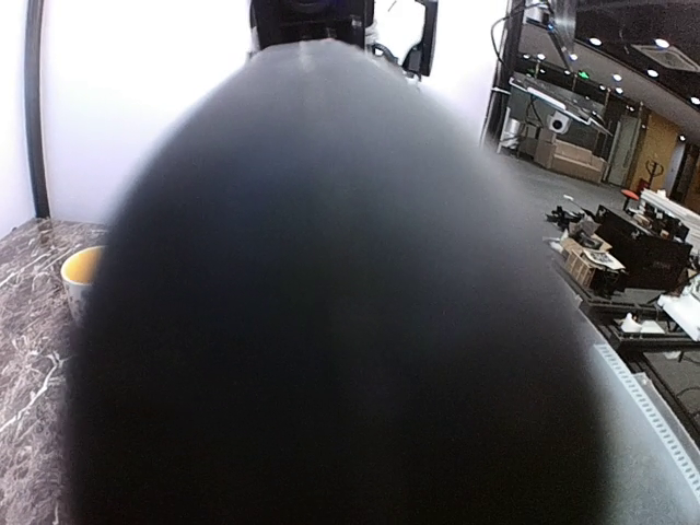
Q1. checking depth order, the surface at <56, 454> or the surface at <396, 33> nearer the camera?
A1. surface at <56, 454>

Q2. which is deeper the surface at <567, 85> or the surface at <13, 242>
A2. surface at <567, 85>

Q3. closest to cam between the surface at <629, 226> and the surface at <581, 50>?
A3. surface at <629, 226>

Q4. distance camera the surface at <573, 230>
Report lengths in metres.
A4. 3.15

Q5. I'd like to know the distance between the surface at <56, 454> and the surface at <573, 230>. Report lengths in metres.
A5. 3.87

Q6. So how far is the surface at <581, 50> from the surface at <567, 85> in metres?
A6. 0.63

